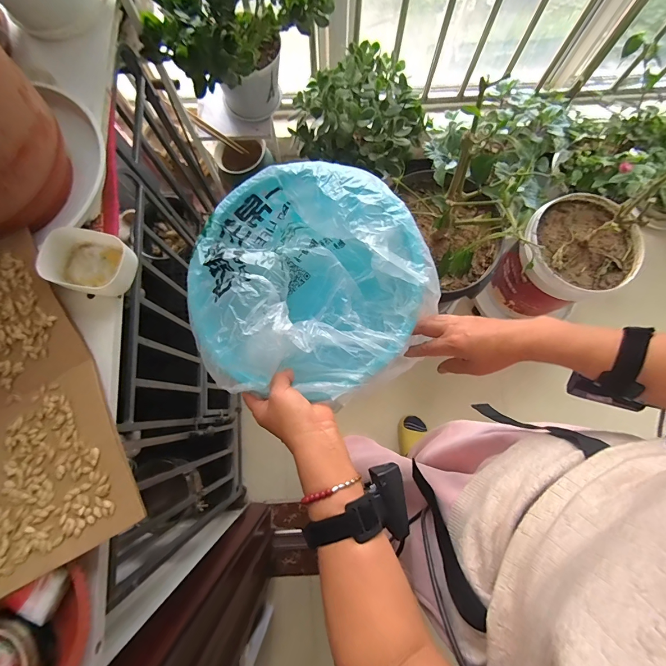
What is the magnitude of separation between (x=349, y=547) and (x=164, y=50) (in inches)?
35.61

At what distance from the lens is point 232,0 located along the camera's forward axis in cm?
60.7

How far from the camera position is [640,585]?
0.539 ft

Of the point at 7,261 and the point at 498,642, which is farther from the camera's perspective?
the point at 7,261

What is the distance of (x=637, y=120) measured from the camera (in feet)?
3.380

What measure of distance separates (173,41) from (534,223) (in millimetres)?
942

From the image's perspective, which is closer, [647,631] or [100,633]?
[647,631]

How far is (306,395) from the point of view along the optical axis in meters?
0.401

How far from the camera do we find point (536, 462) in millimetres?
357

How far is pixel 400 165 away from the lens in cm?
91.0

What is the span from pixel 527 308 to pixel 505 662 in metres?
1.042

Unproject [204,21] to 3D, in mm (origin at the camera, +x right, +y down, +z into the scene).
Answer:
(-245, -593, 664)

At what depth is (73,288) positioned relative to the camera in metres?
0.449

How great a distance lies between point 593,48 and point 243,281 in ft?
5.005

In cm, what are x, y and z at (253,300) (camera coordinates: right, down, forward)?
(-8.5, -3.4, 37.2)

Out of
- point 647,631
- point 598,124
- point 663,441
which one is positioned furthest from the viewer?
point 598,124

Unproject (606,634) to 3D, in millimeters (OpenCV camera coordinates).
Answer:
(122, 134, 155)

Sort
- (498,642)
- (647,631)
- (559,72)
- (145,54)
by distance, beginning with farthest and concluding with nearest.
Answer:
(559,72), (145,54), (498,642), (647,631)

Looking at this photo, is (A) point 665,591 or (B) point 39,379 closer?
(A) point 665,591

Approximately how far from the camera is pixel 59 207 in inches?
19.65

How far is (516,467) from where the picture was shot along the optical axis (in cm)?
37.0

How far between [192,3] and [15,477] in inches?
31.59

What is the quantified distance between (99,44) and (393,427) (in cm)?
120.4
